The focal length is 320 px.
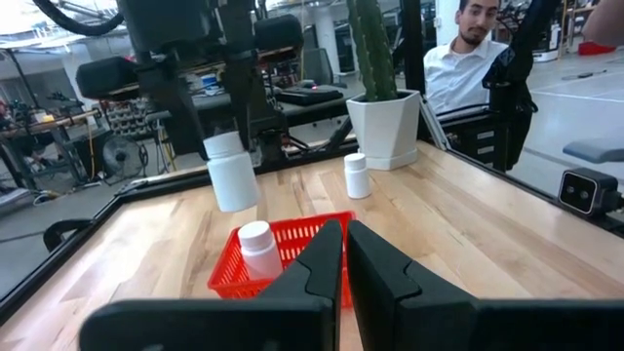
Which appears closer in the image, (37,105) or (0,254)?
(0,254)

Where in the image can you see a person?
(468, 44)

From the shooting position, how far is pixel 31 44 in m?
3.386

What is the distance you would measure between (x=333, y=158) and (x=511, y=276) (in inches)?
18.25

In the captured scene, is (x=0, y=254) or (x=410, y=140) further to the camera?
(x=0, y=254)

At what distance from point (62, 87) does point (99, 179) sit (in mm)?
1223

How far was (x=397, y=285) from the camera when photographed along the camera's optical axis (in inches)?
2.47

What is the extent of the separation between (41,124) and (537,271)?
4205 millimetres

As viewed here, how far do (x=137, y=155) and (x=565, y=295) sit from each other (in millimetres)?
3794

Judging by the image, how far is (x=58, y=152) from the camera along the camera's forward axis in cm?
341.2

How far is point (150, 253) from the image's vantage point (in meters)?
0.487

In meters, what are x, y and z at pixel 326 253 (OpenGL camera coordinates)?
(0.003, -0.018, -0.077)

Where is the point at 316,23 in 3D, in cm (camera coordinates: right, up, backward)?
(1.8, 165.5, -336.0)

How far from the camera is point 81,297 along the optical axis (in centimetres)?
41.3

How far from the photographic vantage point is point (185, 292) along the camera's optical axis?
0.385 m

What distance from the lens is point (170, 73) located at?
0.829ft

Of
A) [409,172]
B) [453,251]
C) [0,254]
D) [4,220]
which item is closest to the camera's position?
[453,251]

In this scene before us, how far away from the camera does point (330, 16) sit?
3.361 metres
